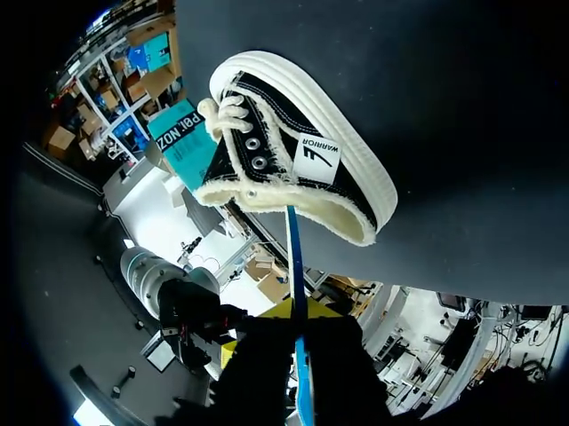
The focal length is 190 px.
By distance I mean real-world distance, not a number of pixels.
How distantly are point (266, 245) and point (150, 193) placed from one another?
2.938 meters

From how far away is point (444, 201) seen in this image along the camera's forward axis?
119 mm

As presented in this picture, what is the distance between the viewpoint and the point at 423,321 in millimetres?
1796

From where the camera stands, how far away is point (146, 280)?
0.201 metres

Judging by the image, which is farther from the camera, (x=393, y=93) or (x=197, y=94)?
(x=197, y=94)

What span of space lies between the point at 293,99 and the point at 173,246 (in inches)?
138.26

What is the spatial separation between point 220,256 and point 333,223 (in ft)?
10.154

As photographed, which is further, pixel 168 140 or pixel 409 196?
pixel 168 140

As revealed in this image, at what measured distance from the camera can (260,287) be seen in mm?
1779

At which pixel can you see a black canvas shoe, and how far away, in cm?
(302, 169), 13.5 cm

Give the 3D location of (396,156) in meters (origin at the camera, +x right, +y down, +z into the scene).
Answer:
(0.084, -0.058, 0.132)

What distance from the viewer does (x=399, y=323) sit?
243.2 centimetres

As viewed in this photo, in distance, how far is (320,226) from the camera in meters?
0.351

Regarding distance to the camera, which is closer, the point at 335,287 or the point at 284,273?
the point at 284,273

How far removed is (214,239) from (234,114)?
3116mm

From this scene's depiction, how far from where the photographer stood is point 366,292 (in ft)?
8.093

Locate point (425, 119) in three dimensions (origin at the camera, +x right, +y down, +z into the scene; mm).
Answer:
(88, -73, 89)

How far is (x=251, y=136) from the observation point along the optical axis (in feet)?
0.432
